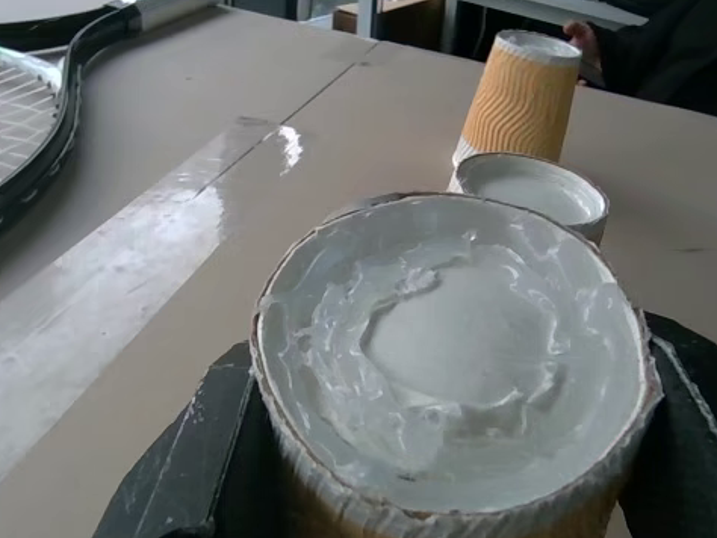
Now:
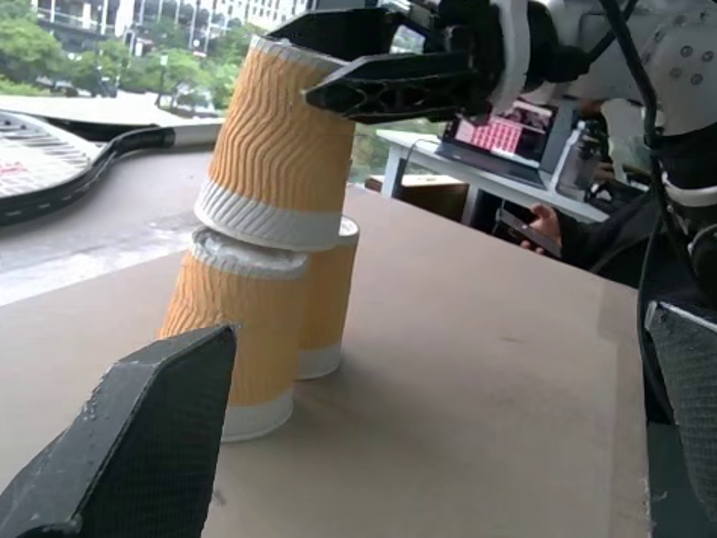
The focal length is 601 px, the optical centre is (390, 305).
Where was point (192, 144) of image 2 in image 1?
[163, 23]
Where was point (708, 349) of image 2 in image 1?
on the gripper
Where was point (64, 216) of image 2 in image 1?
[57, 204]
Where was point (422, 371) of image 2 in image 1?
hidden
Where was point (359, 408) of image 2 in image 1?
hidden
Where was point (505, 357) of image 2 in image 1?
[713, 283]
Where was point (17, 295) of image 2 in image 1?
[79, 395]
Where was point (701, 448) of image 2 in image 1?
on the gripper
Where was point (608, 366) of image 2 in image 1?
out of view
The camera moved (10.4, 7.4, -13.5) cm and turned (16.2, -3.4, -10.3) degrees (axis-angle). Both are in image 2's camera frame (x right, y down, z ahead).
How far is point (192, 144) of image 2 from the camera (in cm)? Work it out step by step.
In image 1: (163, 23)
Lens distortion: small
Corrected for the turn = (163, 23) rotated by (-16.2, 3.4, 10.3) degrees = (255, 185)
Disparity in x = 255 − 192 = 63 px
Pixels from centre = 255 − 390 = -135 px
Depth = (focal length × move right − pixels from centre × move ahead) / disparity = (601 × 10.4 − (-135) × (-13.5)) / 63 = (6250.4 − 1822.5) / 63 = 4427.9 / 63 = 70.3 cm
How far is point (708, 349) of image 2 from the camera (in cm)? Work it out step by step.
In image 1: it moves with the camera, so can't triangulate
Depth ≈ 8.5 cm
